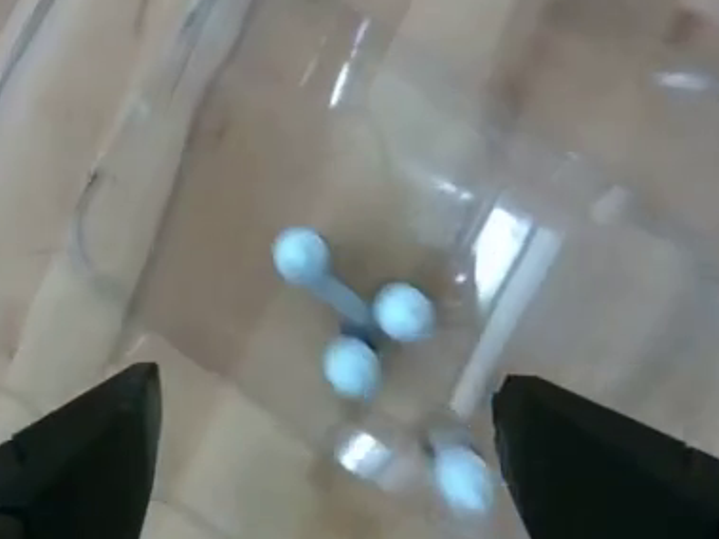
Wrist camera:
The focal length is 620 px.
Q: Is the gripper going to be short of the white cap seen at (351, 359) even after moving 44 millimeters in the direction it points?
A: yes
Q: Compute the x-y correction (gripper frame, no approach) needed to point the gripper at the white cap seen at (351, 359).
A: right: 14 millimeters; down: 37 millimeters
